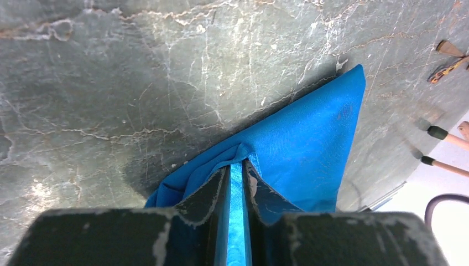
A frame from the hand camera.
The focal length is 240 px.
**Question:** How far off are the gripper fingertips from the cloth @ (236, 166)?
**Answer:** The cloth @ (236, 166) sits 0.4in from the gripper's fingertips.

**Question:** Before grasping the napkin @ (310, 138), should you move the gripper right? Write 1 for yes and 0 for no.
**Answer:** 1

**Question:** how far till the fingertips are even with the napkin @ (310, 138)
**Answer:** The forward distance from the fingertips along the tool axis to the napkin @ (310, 138) is 1.0in.

